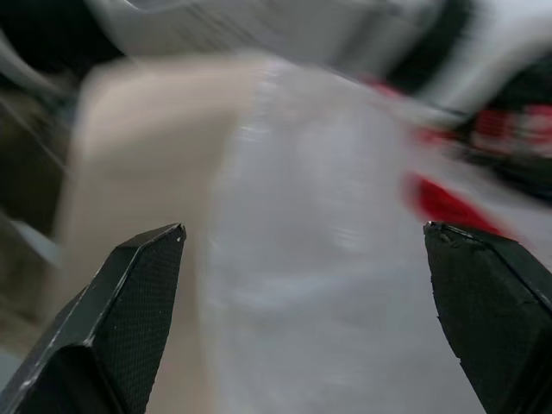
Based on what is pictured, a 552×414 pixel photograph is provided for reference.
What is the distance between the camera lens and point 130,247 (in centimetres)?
7.4

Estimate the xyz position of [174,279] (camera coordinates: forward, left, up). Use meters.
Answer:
(0.091, 0.026, -0.019)

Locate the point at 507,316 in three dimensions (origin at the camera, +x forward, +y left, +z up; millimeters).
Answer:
(64, -45, -21)

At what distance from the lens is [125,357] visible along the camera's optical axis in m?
0.06

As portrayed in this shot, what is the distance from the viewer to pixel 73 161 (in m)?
0.27

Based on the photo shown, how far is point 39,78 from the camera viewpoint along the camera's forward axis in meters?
0.18

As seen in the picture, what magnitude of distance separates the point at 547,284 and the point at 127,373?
0.261ft

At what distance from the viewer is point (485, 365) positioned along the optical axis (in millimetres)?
70

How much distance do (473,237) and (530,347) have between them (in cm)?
2.5

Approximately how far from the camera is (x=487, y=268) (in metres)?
0.07

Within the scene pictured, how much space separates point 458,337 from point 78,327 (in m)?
0.08

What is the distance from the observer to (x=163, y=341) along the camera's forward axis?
0.263ft

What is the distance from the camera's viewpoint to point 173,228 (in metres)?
0.09

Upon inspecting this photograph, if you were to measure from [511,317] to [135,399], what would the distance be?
73mm

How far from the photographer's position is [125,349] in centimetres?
6.3

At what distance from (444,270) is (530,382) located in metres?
0.03

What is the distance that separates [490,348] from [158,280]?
0.238 feet

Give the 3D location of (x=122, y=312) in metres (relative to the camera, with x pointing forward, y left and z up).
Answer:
(0.063, 0.028, -0.020)
